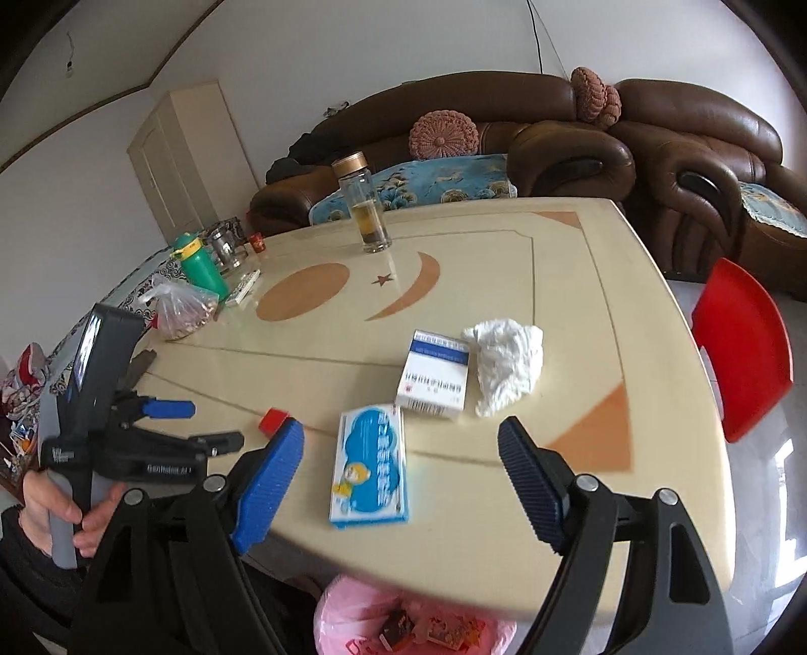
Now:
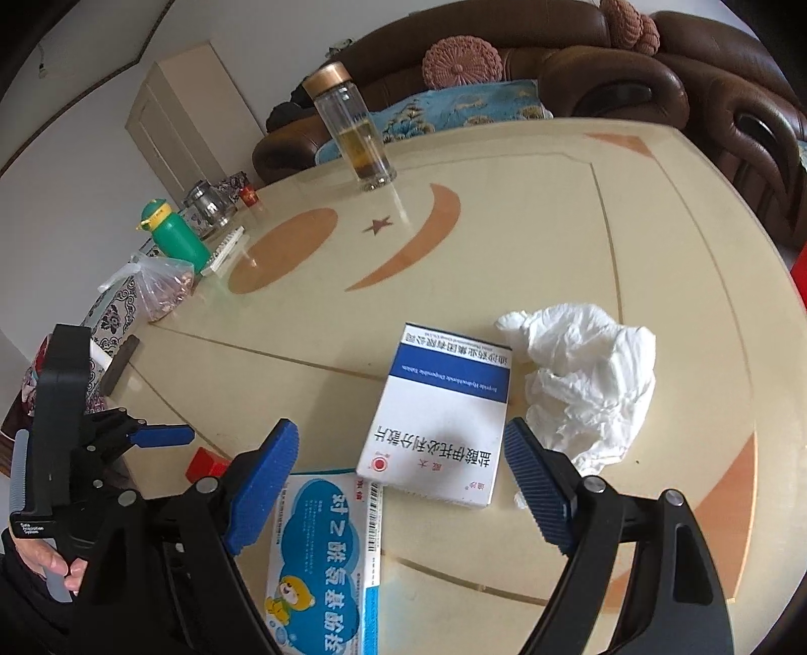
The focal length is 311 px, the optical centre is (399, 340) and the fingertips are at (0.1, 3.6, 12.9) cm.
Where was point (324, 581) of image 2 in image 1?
[376, 461]
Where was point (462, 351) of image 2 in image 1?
[444, 343]
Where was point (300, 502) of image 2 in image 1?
[357, 422]
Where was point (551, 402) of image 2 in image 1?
[488, 360]
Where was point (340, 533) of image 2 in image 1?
[385, 432]
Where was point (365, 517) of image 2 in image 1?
[399, 423]
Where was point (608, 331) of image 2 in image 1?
[515, 328]
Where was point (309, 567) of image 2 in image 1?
[366, 455]
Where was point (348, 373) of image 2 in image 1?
[375, 365]
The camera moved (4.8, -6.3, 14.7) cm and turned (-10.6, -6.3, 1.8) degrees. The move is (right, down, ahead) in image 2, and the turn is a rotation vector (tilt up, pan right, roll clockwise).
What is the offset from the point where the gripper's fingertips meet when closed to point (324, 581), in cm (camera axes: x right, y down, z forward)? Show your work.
In image 1: (376, 461)
Lens distortion: too large to triangulate
Depth by eye: about 11.3 cm
Right of the camera: about -3.6 cm
Down from the camera: about 11.7 cm
Offset = (right, down, depth) - fingertips = (-3.6, 11.7, 11.3) - (0.1, 3.6, 12.9) = (-3.7, 8.1, -1.6) cm
Between the fingers? no
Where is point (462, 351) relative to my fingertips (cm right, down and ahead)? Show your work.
In image 1: (444, 343)
Lens distortion: small
Without the rotation = (444, 343) rotated by (10.6, 6.3, -1.8) degrees = (480, 282)
Disparity in y = 282 - 351 = -69 px
Pixels from centre = 282 - 340 = -58 px
Depth = (focal length * move down - pixels from centre * move ahead) / disparity = (311 * (-6.3) - (-58) * 14.7) / (-69) = (-1959.3 - (-852.6)) / (-69) = -1106.7 / (-69) = 16.0 cm
Right of the camera = (x - centre x) * depth / focal length = (462 - 399) * 16.0 / 311 = 3.2 cm
Down from the camera = (y - centre y) * depth / focal length = (351 - 340) * 16.0 / 311 = 0.6 cm
Offset = (right, down, depth) - fingertips = (3.2, 0.6, 16.0) - (0.1, 3.6, 12.9) = (3.1, -3.0, 3.1) cm
Between the fingers? no
